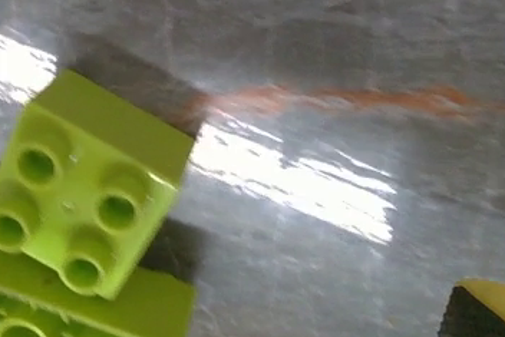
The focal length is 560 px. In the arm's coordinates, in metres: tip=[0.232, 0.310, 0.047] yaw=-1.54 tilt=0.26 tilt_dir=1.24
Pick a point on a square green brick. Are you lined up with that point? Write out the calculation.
Square green brick: pixel (89, 185)
Where the gripper would land: (209, 206)
Offset right in the image ≈ -0.020 m
Offset up in the image ≈ 0.014 m
Image right, in the arm's axes = (cos(yaw), sin(yaw)) = (cos(-1.54), sin(-1.54)) = (0.031, -1.000)
Image up, in the arm's axes = (-sin(yaw), cos(yaw)) = (1.000, 0.031)
Move = offset right * image right + offset up * image up = -0.020 * (0.031, -1.000) + 0.014 * (1.000, 0.031) = (0.013, 0.020) m
Target = tip + move = (0.232, 0.310) + (0.013, 0.020) = (0.245, 0.330) m
Length of the move = sqrt(0.013^2 + 0.020^2) = 0.024 m
Lined up (within 0.02 m)? 0.024 >= 0.02, so no
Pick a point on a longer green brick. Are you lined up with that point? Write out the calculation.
Longer green brick: pixel (46, 329)
Where the gripper would land: (209, 206)
Offset right in the image ≈ -0.030 m
Offset up in the image ≈ -0.021 m
Image right, in the arm's axes = (cos(yaw), sin(yaw)) = (cos(-1.54), sin(-1.54)) = (0.031, -1.000)
Image up, in the arm's axes = (-sin(yaw), cos(yaw)) = (1.000, 0.031)
Move = offset right * image right + offset up * image up = -0.030 * (0.031, -1.000) + (-0.021) * (1.000, 0.031) = (-0.022, 0.029) m
Target = tip + move = (0.232, 0.310) + (-0.022, 0.029) = (0.210, 0.339) m
Length of the move = sqrt((-0.022)^2 + 0.029^2) = 0.036 m
Lined up (within 0.02 m)? 0.036 >= 0.02, so no
